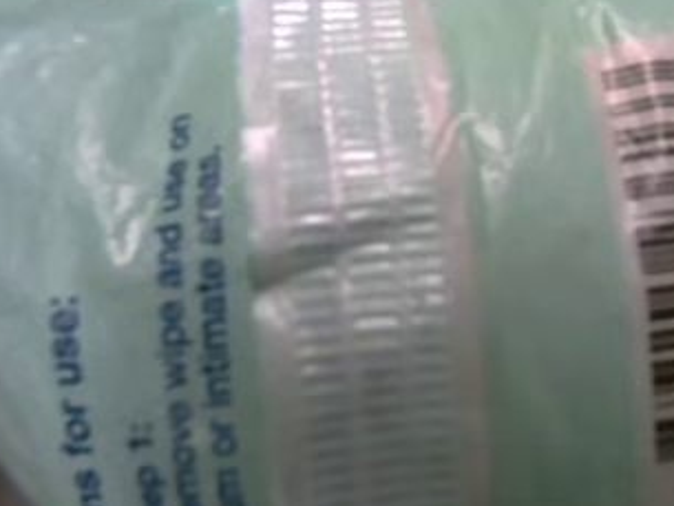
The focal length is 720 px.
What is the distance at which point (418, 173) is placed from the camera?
6.5cm

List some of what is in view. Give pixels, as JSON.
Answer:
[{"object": "close packet", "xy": [85, 162]}]

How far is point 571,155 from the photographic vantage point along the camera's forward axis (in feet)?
0.208

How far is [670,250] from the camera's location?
0.062 m

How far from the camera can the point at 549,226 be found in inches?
2.49

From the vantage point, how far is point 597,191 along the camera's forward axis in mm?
63

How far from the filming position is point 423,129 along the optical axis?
2.58 inches

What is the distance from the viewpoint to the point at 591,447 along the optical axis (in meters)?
0.064
